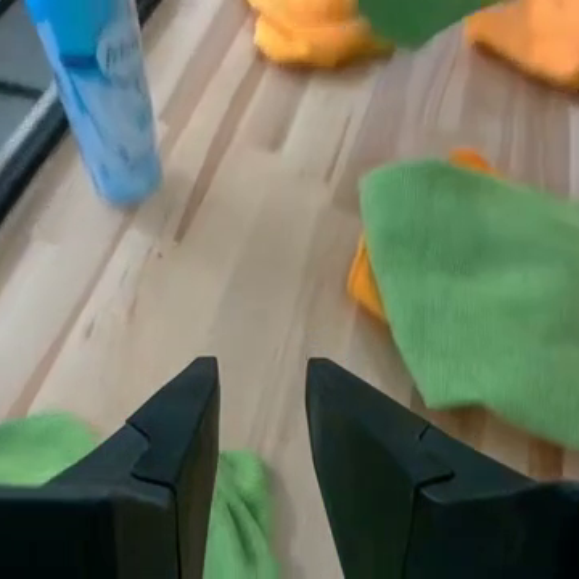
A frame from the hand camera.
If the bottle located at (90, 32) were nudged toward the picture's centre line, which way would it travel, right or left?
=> right
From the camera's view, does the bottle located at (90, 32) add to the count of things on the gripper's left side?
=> yes
